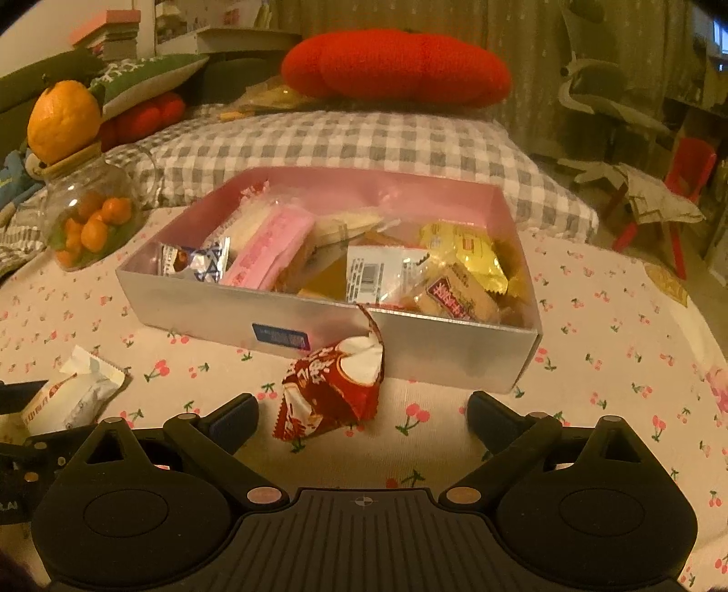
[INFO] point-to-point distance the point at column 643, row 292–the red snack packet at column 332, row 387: 11.7 inches
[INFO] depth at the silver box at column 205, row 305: 6.9 inches
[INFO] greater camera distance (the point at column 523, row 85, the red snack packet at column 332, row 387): the point at column 523, row 85
